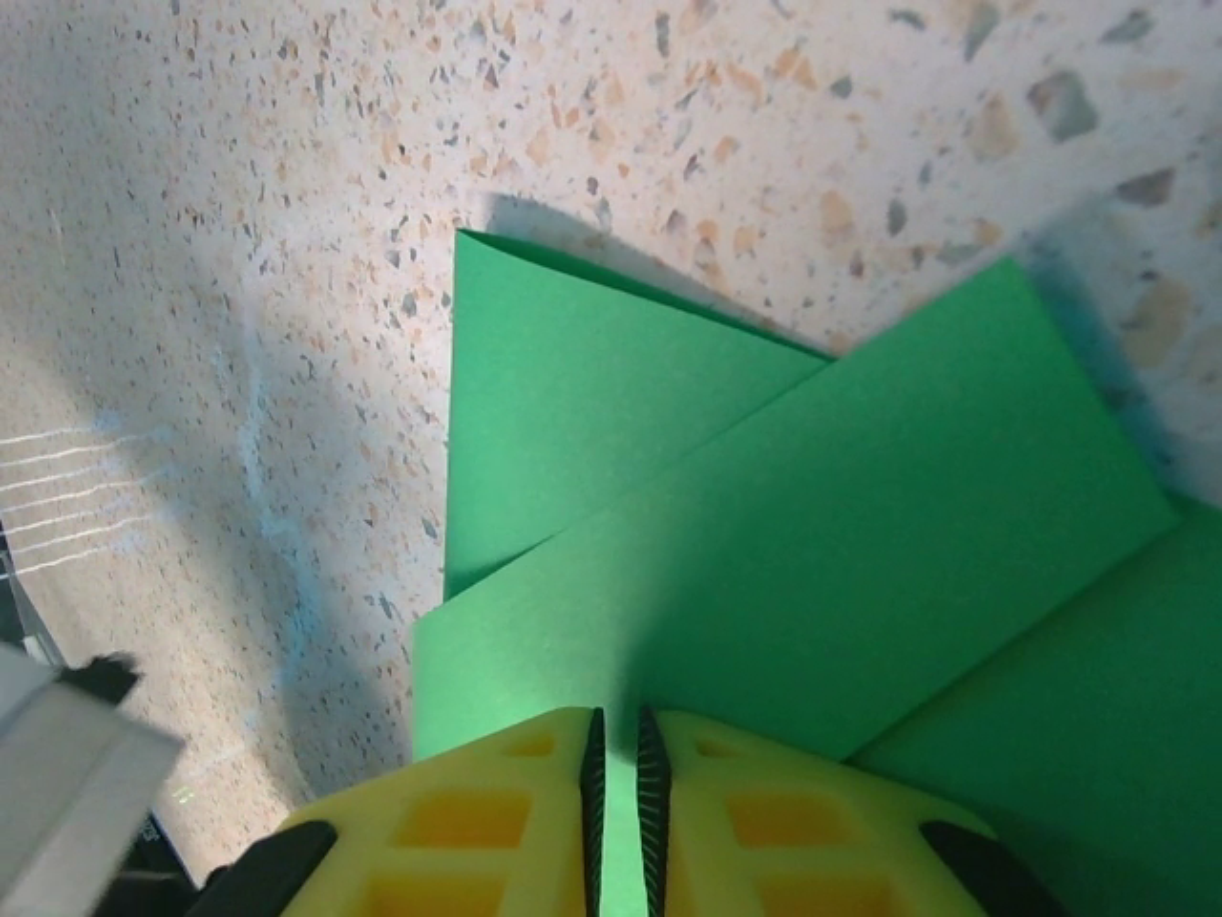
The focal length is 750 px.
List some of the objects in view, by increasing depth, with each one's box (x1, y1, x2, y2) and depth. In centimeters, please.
- green folded paper: [853, 501, 1222, 917], 5.8 cm
- green folded paper: [414, 239, 1172, 757], 7.9 cm

